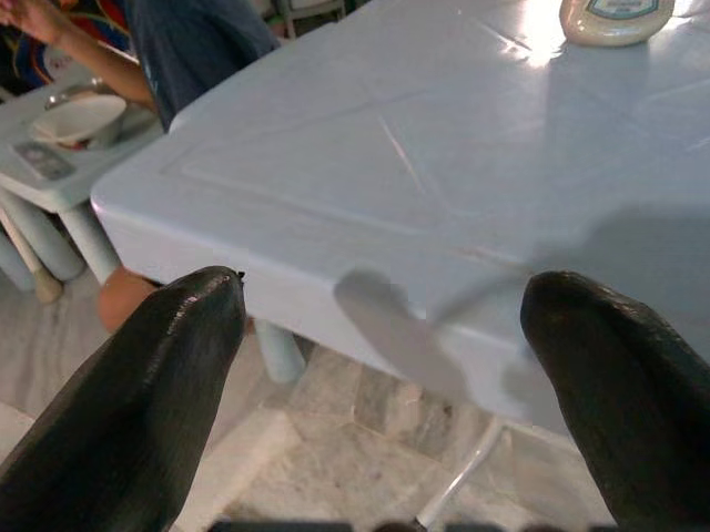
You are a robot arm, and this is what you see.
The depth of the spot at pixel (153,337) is 6.7cm.
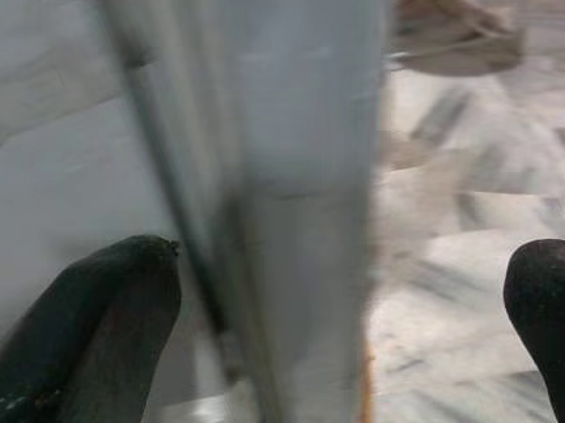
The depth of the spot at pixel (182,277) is 11.7cm.
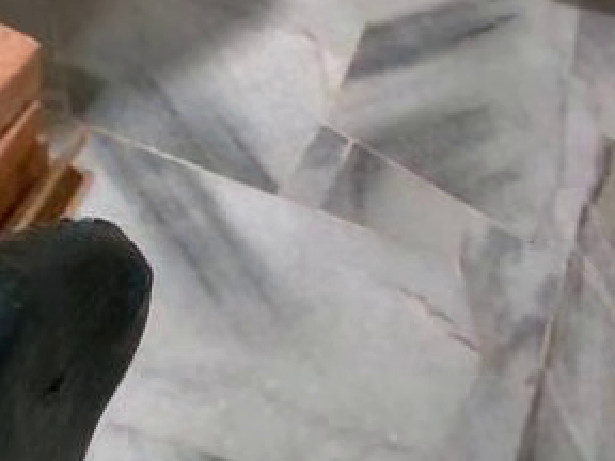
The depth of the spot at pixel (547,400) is 95.7cm.
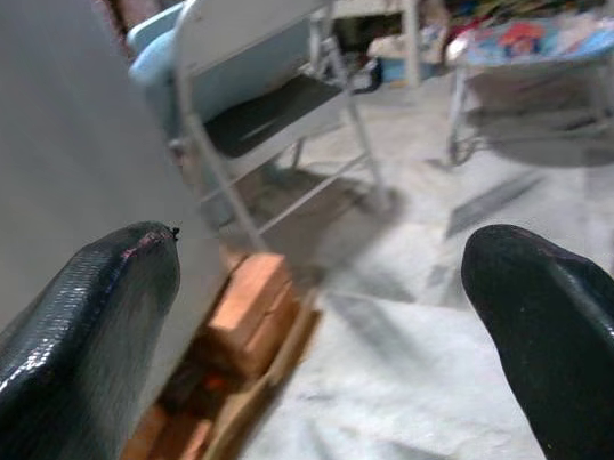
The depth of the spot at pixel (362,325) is 105.8cm.
